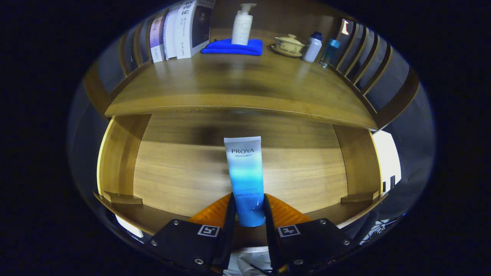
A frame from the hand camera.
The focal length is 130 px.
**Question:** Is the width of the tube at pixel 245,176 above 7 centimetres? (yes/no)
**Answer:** No.

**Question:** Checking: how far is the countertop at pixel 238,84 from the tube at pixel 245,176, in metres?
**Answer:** It's about 0.130 metres.

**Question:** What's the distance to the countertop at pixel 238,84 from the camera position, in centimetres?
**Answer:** Its depth is about 14.9 centimetres.

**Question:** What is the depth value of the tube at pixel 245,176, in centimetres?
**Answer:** 11.8 centimetres, roughly.

